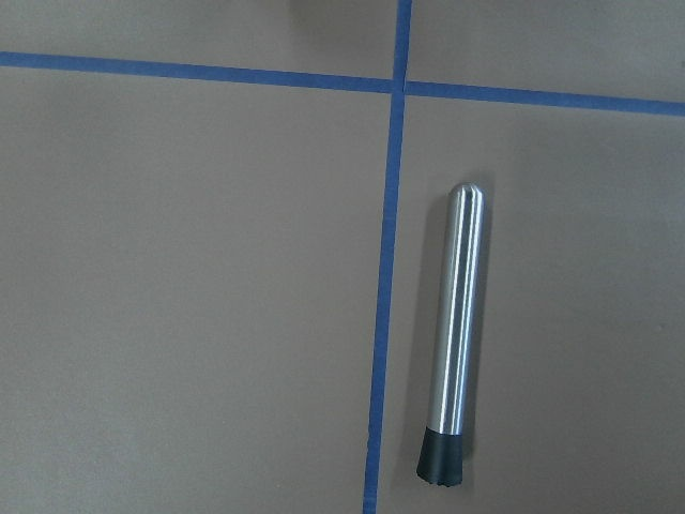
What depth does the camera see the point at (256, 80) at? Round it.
35 centimeters
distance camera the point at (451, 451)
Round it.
34 centimeters
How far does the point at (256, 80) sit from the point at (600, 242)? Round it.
27 centimeters
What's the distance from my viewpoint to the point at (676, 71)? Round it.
36 centimeters
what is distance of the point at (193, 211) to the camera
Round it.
35 centimeters
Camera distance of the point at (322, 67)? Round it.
35 centimeters
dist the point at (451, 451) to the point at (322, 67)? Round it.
28 centimeters
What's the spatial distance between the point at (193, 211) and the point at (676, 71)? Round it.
36 centimeters
